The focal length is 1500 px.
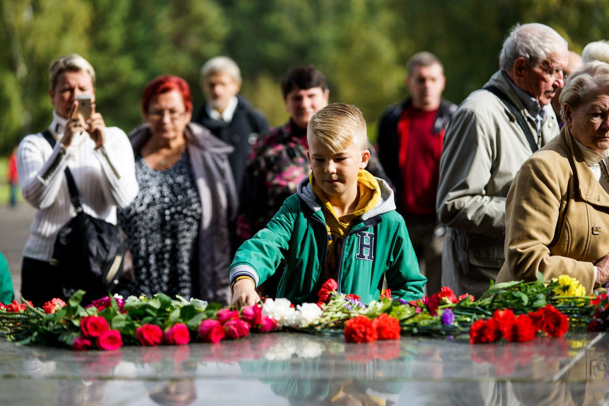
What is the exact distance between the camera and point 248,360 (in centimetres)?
492

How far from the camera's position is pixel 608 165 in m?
6.90

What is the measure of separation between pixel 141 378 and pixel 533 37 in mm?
4196

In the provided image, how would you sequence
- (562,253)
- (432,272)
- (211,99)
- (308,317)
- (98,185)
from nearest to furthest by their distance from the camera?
1. (308,317)
2. (562,253)
3. (98,185)
4. (432,272)
5. (211,99)

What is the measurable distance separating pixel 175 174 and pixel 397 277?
5.13 m

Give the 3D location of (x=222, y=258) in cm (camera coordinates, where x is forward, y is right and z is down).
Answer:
(1164, -64, 43)

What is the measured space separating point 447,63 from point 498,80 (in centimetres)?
5111

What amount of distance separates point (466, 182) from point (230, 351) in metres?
3.36

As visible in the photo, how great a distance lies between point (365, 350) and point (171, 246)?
6377 mm

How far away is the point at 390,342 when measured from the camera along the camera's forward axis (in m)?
5.32

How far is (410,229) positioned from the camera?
14.1m

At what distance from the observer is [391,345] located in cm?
525

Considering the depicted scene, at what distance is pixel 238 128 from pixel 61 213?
664 cm

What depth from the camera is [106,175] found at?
9445mm

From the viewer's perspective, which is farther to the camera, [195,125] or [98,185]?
[195,125]

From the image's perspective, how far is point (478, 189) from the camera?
26.9ft

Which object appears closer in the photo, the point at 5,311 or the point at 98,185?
the point at 5,311

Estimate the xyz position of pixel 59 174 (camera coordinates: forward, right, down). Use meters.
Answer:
(9.17, -1.50, -0.17)

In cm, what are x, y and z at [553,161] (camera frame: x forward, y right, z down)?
(642, 107, -18)

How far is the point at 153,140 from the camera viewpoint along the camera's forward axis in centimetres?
1180

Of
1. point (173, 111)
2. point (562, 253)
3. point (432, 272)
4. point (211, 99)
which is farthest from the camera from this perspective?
point (211, 99)

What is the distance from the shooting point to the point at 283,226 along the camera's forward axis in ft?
21.3

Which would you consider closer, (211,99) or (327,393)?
(327,393)
